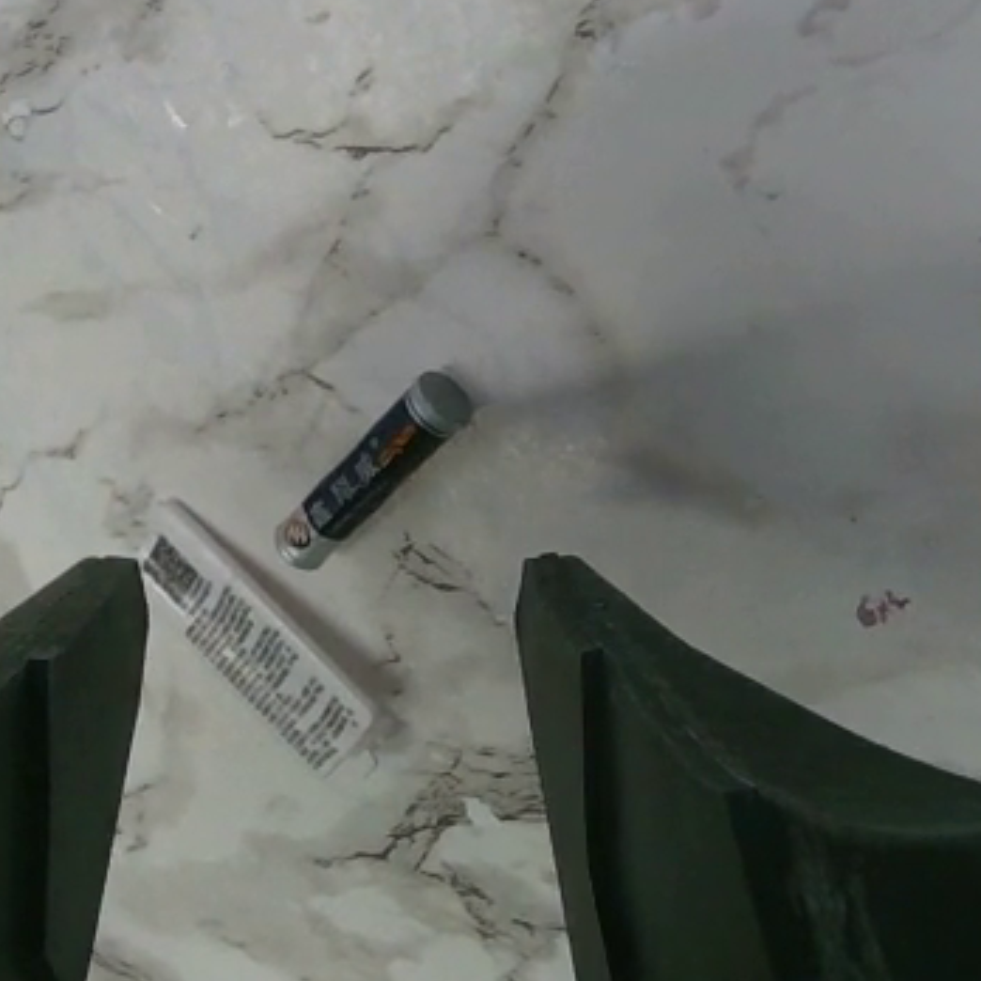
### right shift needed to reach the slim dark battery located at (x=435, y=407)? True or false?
True.

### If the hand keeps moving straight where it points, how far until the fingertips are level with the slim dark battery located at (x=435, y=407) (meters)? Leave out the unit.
0.028

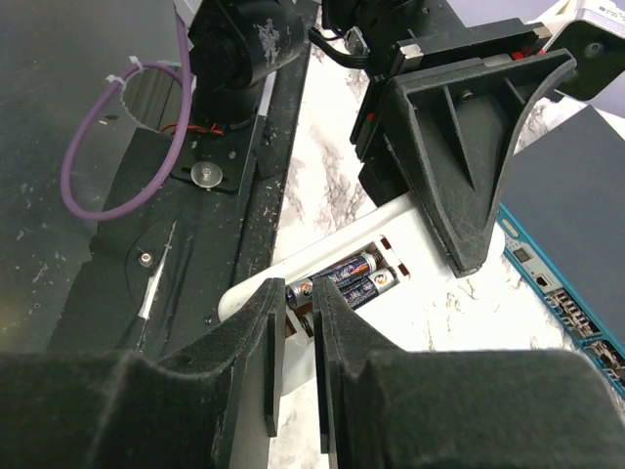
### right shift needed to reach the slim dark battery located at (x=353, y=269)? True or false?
True.

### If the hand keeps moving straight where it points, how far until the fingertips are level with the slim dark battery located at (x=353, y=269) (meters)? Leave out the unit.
0.012

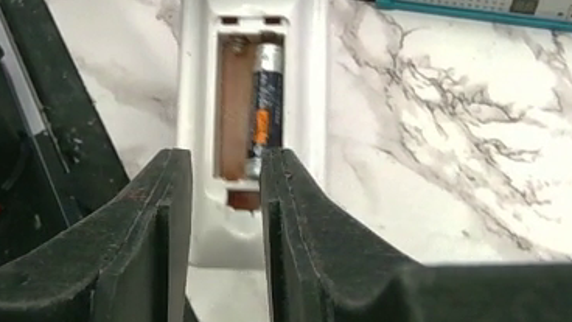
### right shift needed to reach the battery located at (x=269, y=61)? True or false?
True.

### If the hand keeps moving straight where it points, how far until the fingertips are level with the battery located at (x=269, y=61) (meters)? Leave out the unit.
0.046

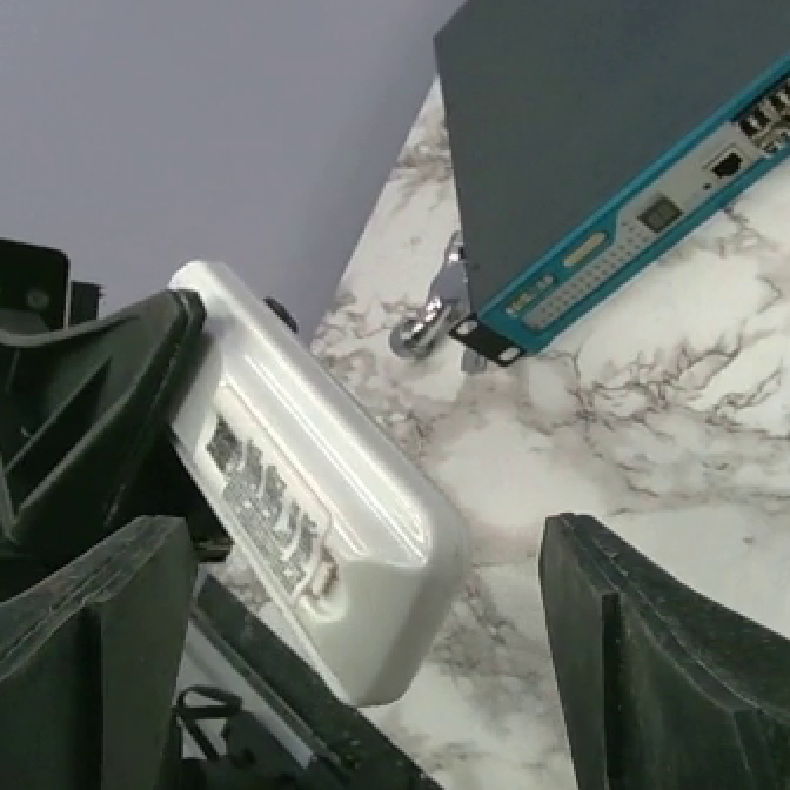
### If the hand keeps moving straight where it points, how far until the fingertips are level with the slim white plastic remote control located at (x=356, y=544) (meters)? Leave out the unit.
0.018

